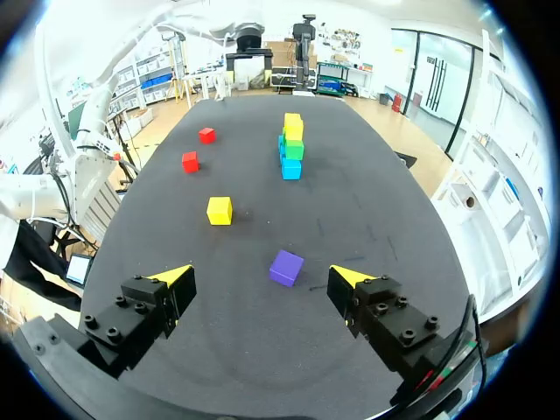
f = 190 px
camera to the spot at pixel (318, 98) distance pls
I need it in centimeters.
70.2
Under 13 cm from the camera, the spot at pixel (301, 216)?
no
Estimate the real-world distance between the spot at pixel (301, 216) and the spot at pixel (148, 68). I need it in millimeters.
4761
